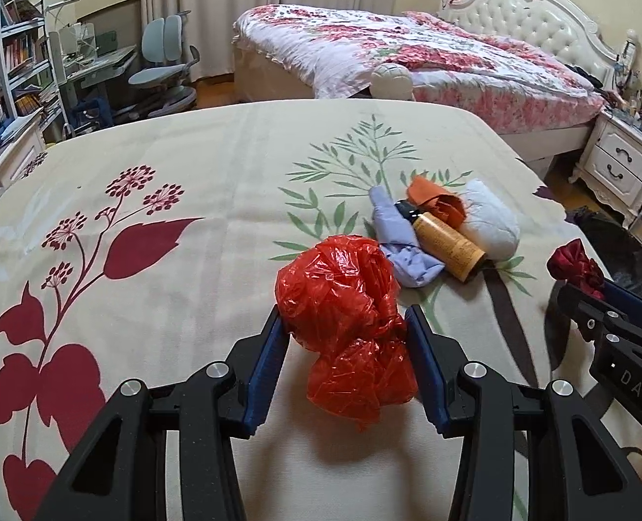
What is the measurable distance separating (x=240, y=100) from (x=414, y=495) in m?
2.381

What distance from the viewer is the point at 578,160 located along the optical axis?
53.76 inches

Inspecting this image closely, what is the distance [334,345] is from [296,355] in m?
0.053

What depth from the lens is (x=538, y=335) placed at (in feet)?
0.489

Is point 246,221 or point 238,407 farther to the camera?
point 246,221

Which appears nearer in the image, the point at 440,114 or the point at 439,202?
the point at 439,202

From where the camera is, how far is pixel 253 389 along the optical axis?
7.4cm

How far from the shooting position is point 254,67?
1.408 meters

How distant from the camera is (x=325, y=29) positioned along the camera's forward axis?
2.987 ft

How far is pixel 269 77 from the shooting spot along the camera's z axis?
1169 millimetres

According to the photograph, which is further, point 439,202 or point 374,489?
point 439,202

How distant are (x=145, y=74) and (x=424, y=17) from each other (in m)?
2.208

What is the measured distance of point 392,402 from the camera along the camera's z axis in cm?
10.9

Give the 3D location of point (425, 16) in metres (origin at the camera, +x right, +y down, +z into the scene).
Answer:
(0.800, -1.961, 1.749)

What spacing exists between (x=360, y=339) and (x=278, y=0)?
2.956m

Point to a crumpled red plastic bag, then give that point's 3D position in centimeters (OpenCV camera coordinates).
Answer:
(342,294), at (0.7, 1.1, 10.1)

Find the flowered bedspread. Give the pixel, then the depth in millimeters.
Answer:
[200, 196], 230 millimeters

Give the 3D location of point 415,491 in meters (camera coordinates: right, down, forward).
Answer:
(0.038, 0.104, 0.101)

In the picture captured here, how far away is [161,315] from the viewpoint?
15.9cm
